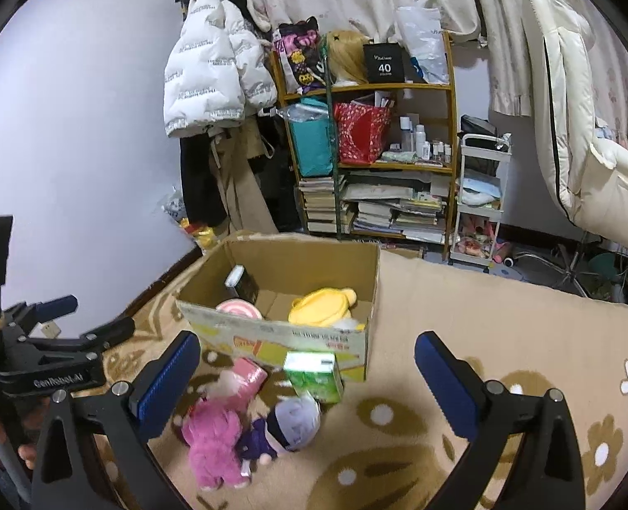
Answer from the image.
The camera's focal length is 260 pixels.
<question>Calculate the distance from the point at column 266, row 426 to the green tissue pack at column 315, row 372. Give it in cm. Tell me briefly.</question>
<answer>The distance is about 8.5 centimetres.</answer>
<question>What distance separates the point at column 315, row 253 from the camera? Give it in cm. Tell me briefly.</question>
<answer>The depth is 36.6 centimetres.</answer>
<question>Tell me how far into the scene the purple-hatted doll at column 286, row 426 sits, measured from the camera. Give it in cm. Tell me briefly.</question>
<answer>About 21.3 centimetres.</answer>
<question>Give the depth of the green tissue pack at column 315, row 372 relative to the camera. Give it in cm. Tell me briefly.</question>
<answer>24.0 centimetres or so.</answer>
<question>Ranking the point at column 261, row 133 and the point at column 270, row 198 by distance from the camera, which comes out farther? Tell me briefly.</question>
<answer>The point at column 270, row 198.</answer>
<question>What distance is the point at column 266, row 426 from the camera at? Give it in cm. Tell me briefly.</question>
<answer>22.6 centimetres.</answer>
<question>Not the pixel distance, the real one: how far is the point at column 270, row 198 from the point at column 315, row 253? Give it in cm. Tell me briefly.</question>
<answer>Best guess: 98.2 centimetres.</answer>
